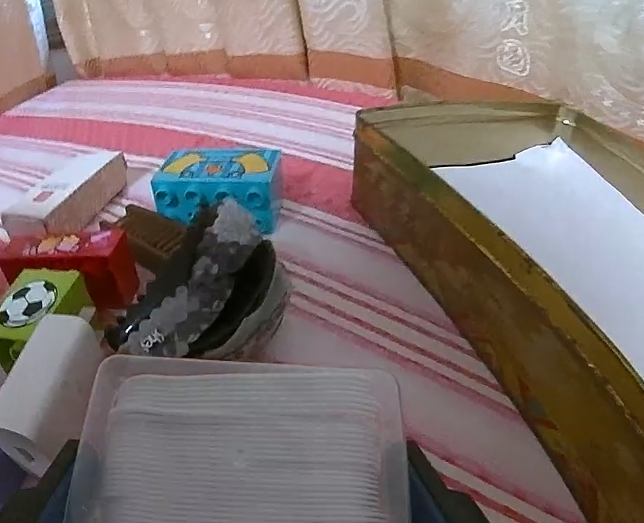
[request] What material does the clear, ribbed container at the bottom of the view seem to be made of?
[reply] Plastic
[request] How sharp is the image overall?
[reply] It is rather soft and grainy, with little fine detail.
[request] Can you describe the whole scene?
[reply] Several small objects, including colourful blocks or boxes and a dark and grey item with a shiny, scaly-looking band, are gathered on a pink and white striped cloth. An open gold-coloured container with a white sheet inside stands on the right, and pale patterned curtains hang behind. A translucent ribbed container is in the foreground.
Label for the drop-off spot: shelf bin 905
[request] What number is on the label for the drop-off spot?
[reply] The label gives shelf bin number 905.
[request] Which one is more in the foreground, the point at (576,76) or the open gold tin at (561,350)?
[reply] open gold tin at (561,350)
